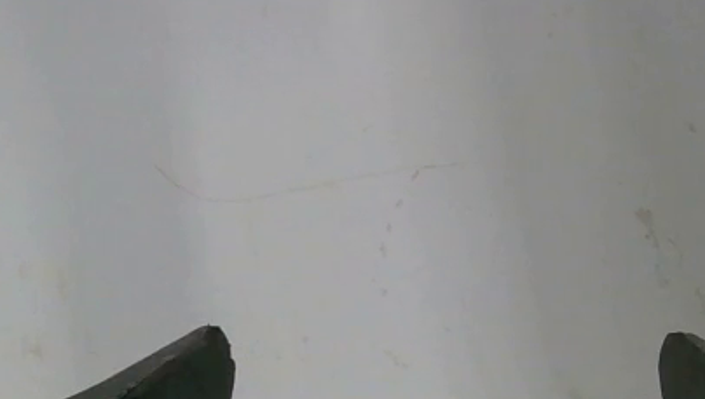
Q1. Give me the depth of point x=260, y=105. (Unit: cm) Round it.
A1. 42 centimetres

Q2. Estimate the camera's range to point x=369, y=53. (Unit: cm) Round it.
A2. 44 centimetres

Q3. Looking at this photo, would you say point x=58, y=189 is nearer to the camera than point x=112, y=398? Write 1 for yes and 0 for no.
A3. 0

